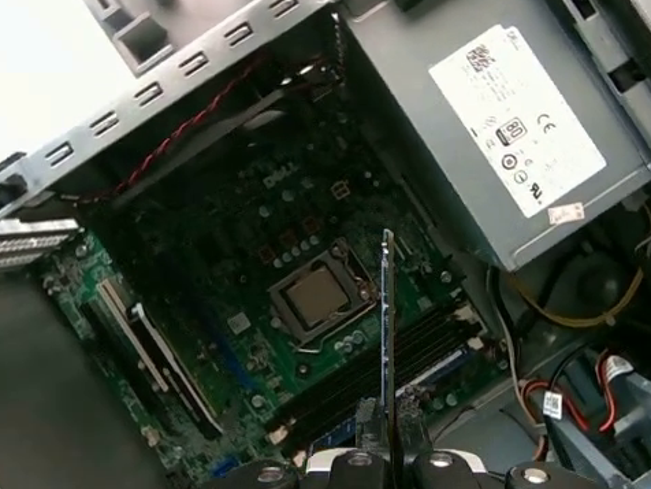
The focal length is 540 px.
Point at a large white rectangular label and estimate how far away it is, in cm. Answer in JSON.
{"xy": [495, 84], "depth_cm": 23.5}
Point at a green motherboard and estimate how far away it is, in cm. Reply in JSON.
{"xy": [218, 296], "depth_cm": 37.7}
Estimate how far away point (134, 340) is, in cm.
36.3
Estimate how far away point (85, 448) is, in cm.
32.4
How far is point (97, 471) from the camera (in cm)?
32.1
